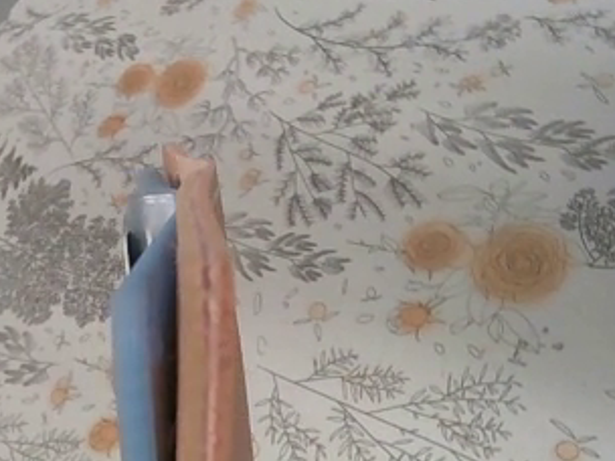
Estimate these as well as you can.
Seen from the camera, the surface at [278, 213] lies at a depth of 0.453 m.
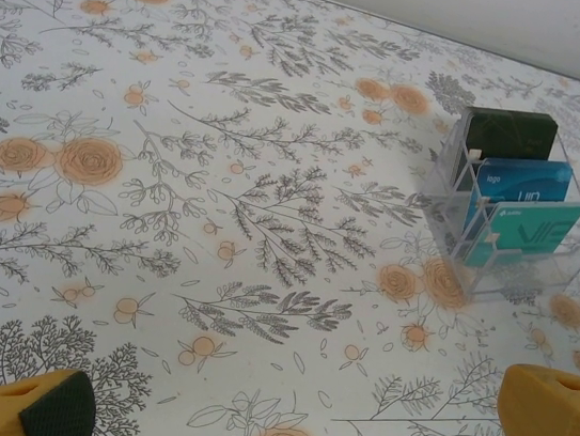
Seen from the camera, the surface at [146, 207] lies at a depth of 0.269 m.
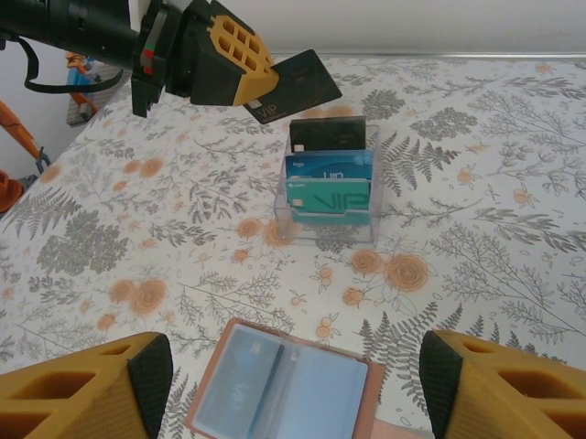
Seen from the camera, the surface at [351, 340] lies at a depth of 0.331 m.
